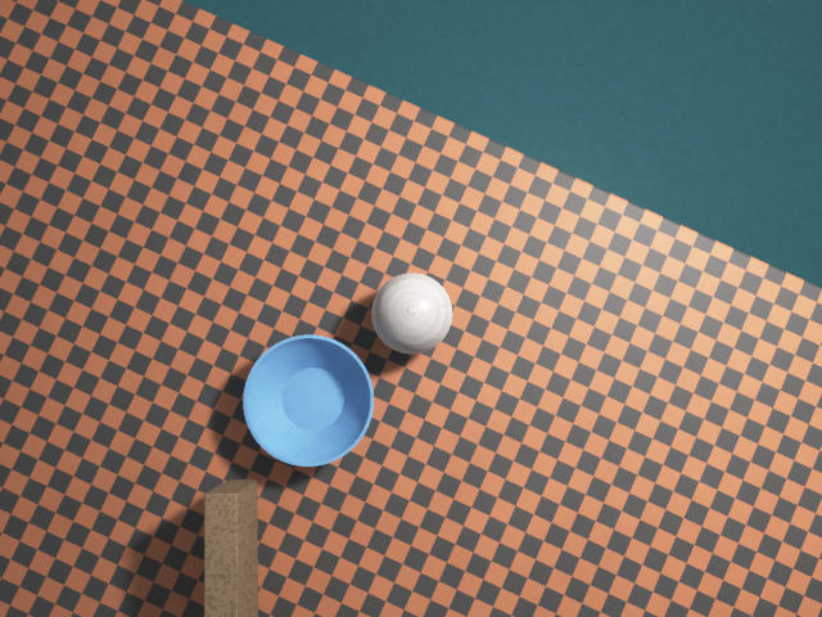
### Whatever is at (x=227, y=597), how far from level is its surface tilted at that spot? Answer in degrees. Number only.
0

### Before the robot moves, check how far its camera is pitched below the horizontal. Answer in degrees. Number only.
85

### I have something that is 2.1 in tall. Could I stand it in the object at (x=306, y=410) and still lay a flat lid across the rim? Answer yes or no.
No.

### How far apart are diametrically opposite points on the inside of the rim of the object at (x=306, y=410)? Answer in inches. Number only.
4.0

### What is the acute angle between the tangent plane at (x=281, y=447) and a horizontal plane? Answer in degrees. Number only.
55

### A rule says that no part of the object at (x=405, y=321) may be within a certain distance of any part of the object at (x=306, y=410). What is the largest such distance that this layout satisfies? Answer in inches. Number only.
0.9

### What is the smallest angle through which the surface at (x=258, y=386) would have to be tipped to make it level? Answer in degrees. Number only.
53

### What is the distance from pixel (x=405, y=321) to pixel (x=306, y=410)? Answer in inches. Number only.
4.9

